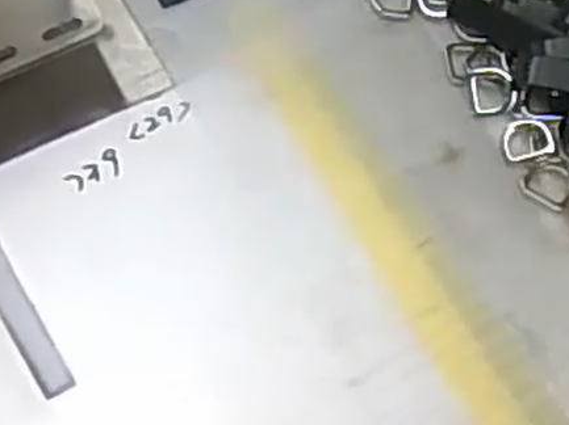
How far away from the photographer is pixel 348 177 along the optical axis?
0.340 m

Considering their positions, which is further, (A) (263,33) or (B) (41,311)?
(A) (263,33)

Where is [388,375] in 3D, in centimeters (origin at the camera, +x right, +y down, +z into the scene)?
(3.4, 5.2, 30.8)

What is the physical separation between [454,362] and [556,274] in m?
0.047

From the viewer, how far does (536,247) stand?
0.321 metres

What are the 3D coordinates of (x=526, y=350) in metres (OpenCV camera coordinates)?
(0.079, 0.045, 0.306)

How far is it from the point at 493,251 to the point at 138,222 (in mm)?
126

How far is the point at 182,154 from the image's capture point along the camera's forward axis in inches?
14.05

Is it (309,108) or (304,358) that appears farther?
(309,108)

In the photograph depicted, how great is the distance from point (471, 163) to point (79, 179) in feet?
0.467

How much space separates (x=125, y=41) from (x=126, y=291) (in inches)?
4.13

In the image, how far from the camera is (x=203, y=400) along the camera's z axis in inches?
12.28

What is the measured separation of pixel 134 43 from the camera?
37.6cm

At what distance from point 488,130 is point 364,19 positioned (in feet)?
0.232

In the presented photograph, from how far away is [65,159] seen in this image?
35.7 cm

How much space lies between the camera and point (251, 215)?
34.0cm

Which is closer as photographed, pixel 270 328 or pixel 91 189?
pixel 270 328

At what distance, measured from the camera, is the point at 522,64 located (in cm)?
33.9

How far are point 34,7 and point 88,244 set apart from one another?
0.096 metres

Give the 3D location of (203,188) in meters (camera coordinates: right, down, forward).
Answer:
(-0.029, -0.009, 0.349)

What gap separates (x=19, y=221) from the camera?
347 mm
